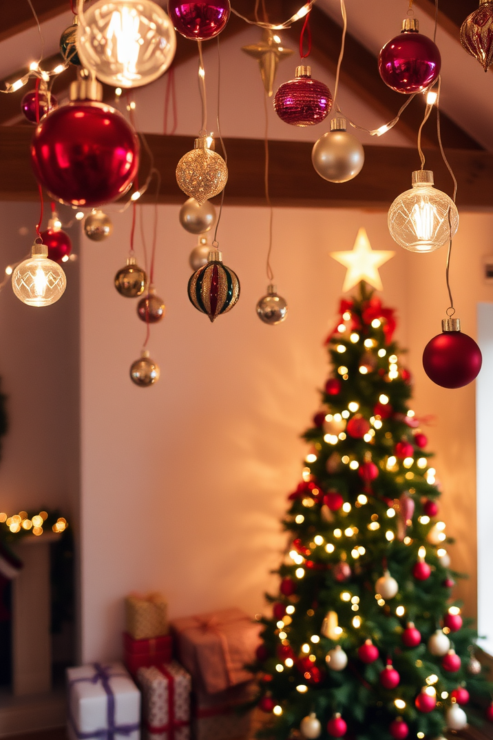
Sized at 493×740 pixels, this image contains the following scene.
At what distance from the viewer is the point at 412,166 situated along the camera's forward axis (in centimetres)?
321

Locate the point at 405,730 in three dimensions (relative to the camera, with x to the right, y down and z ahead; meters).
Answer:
(0.65, 1.46, 3.52)

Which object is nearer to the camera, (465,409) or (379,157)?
(379,157)

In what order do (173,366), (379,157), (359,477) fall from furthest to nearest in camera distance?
1. (173,366)
2. (359,477)
3. (379,157)

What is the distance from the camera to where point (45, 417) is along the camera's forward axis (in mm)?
4758

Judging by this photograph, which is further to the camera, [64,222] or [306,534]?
[64,222]

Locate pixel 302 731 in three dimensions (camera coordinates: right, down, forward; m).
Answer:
(0.23, 1.46, 3.51)

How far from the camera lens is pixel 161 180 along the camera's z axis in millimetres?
2941

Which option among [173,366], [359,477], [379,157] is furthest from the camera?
[173,366]

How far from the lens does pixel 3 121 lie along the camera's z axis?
388cm

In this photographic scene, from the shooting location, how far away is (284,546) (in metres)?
4.68

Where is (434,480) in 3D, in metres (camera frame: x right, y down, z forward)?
(0.83, 0.49, 3.80)

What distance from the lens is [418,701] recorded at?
3568 millimetres

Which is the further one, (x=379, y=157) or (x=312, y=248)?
(x=312, y=248)

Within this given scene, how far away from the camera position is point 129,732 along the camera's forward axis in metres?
4.07

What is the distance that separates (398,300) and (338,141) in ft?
10.7

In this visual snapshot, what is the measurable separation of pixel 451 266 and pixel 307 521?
1475 mm

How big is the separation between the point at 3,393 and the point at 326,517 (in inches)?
77.6

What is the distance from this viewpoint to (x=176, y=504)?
14.7ft

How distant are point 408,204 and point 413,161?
174cm

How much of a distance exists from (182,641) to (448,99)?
2.90 m

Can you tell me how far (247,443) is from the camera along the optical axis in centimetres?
458

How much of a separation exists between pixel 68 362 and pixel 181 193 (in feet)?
6.68
